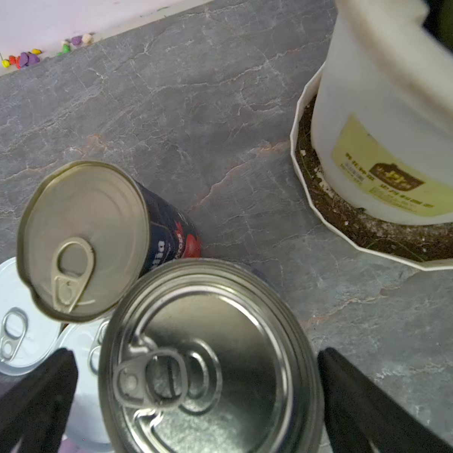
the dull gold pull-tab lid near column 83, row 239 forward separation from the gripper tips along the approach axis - 4 cm
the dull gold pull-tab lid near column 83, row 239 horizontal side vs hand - left
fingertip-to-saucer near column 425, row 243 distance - 18 cm
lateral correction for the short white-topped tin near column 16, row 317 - left
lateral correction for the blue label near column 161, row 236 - left
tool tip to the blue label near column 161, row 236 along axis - 5 cm
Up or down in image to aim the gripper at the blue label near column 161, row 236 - up
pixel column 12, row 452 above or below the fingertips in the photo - below
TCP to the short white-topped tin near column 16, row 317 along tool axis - 7 cm
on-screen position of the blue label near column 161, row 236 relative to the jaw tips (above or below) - above
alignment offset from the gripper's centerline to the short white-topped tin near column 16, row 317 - 13 cm left, 5 cm down
